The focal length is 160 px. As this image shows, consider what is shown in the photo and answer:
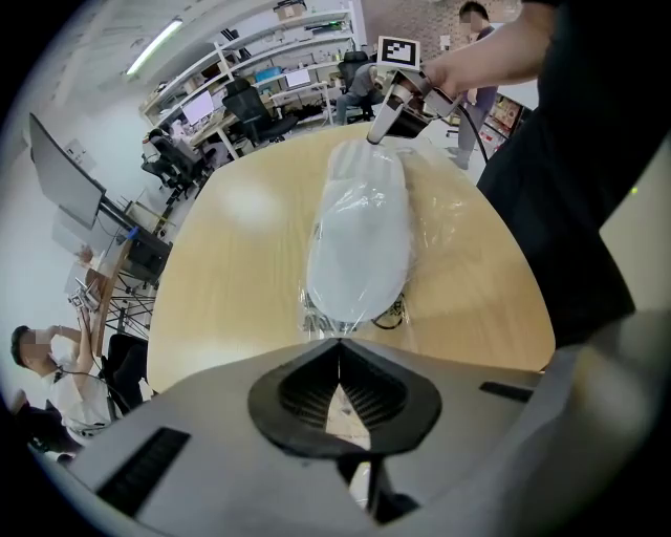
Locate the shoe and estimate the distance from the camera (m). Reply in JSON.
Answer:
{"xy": [361, 236], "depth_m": 0.162}

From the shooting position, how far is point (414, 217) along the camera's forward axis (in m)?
0.19

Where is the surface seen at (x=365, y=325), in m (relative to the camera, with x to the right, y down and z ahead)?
(0.026, 0.058, 0.141)

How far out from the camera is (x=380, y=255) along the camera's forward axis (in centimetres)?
15.3

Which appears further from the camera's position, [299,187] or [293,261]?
[299,187]

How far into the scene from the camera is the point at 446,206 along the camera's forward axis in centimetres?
18.8

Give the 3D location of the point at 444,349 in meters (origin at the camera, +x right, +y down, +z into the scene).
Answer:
(0.096, 0.078, 0.116)

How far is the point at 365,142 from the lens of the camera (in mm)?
245

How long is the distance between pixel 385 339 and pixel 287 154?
0.42 meters

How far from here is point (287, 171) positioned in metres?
0.29

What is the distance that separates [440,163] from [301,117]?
3122 millimetres

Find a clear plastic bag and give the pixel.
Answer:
(441, 209)

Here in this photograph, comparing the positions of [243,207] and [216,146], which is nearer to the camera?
[243,207]

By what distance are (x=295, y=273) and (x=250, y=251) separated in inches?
3.39

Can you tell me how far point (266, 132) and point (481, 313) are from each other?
2.20m

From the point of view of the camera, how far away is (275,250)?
0.20m

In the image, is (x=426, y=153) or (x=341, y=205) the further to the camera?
(x=426, y=153)

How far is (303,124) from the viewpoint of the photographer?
2445 millimetres

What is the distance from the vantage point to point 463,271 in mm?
144
